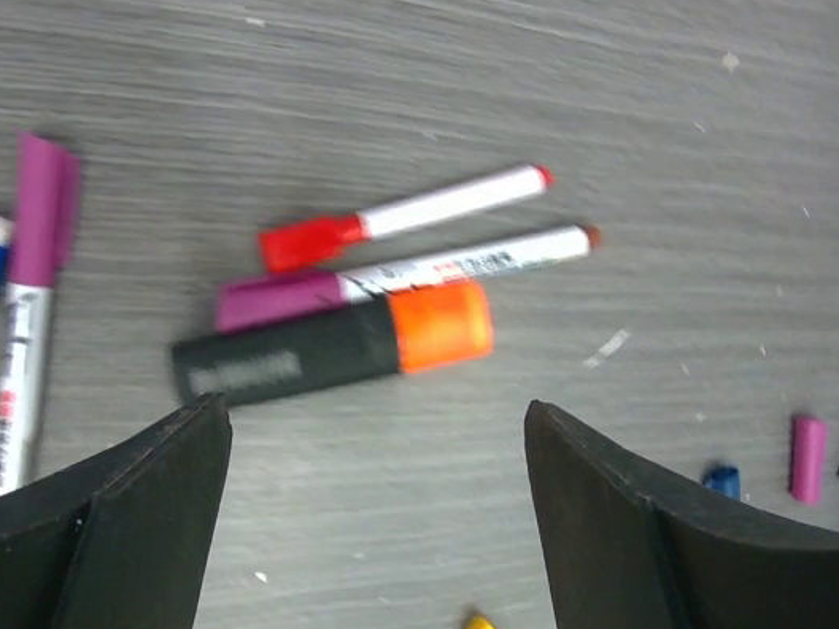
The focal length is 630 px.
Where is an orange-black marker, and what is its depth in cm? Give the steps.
Position in the image: (413, 331)
Endpoints: (177, 384), (489, 314)
Size in the image = sqrt((489 - 177)^2 + (384 - 314)^2) = 320 px
True size: about 10.4 cm
Distance from the camera = focal length * true size / size in the image = 630 * 10.4 / 320 = 20.5 cm
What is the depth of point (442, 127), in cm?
21.4
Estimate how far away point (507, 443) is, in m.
0.24
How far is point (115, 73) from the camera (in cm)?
18.2
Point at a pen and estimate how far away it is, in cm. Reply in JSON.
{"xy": [46, 169], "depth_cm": 17.2}
